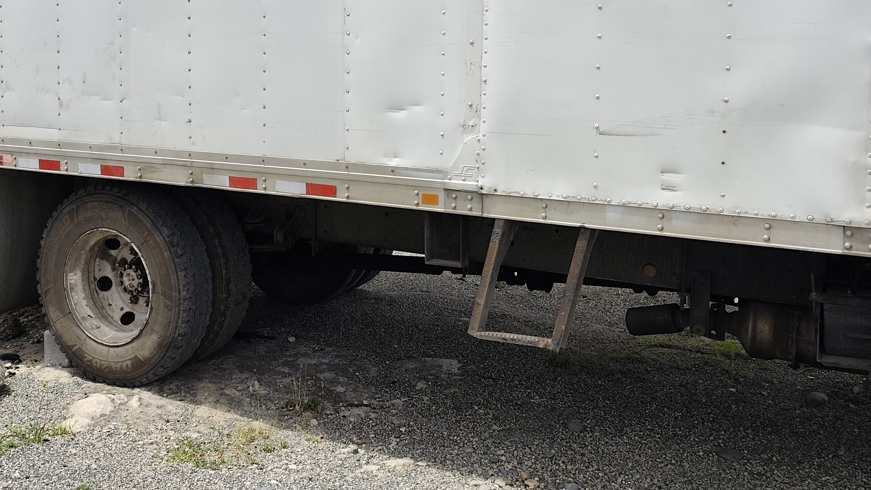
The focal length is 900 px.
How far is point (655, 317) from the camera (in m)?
3.972
